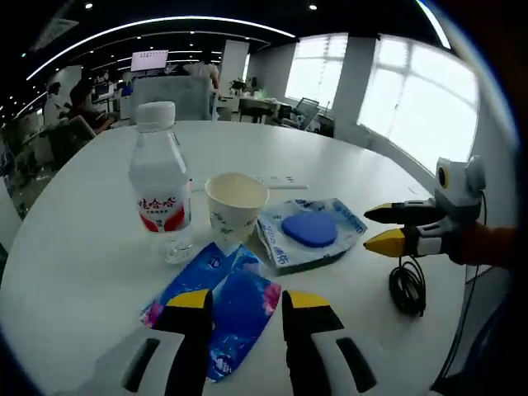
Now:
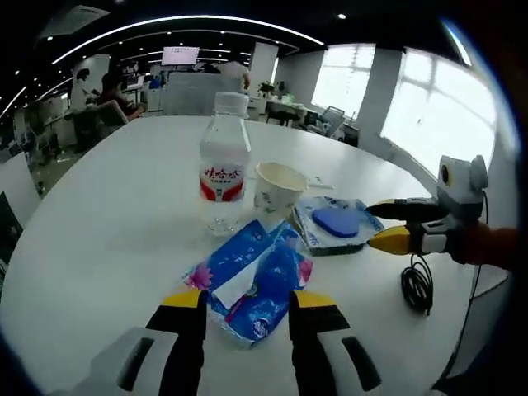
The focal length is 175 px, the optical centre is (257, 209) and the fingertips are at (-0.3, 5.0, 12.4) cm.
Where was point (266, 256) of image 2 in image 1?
[223, 287]
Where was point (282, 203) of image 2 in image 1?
[240, 221]
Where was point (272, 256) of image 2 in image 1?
[230, 286]
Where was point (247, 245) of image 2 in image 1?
[202, 276]
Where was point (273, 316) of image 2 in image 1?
[238, 351]
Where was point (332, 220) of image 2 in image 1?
[304, 229]
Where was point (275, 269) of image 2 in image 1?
[236, 300]
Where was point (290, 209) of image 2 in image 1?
[252, 226]
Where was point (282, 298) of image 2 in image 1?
[247, 330]
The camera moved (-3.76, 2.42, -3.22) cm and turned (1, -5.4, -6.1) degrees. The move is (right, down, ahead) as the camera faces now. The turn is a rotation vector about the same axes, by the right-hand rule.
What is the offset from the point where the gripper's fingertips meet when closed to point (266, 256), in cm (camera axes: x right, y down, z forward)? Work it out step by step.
In image 1: (223, 287)
Lens distortion: too large to triangulate
Depth by eye ≈ 18.1 cm
Right of the camera = (x - centre x) * depth / focal length = (266 - 257) * 18.1 / 175 = 0.9 cm
Down from the camera = (y - centre y) * depth / focal length = (256 - 209) * 18.1 / 175 = 4.9 cm
From the fingertips = (right, down, depth) - fingertips = (0.9, 4.9, 18.1) - (-0.3, 5.0, 12.4) = (1.2, -0.1, 5.7) cm
Between the fingers? no
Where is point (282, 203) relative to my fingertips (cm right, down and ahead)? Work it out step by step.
In image 1: (240, 221)
Lens distortion: small
Without the rotation = (240, 221) rotated by (-1, 5.4, 6.1) degrees = (255, 223)
Disparity in x = 255 - 282 = -27 px
Pixels from centre = 255 - 257 = -2 px
Depth = (focal length * move right - pixels from centre * move ahead) / disparity = (175 * (-3.76) - (-2) * (-3.22)) / (-27) = (-658 - 6.44) / (-27) = -664.44 / (-27) = 24.6 cm
Right of the camera = (x - centre x) * depth / focal length = (282 - 257) * 24.6 / 175 = 3.5 cm
Down from the camera = (y - centre y) * depth / focal length = (203 - 209) * 24.6 / 175 = -0.8 cm
From the fingertips = (right, down, depth) - fingertips = (3.5, -0.8, 24.6) - (-0.3, 5.0, 12.4) = (3.8, -5.8, 12.2) cm
Between the fingers? no
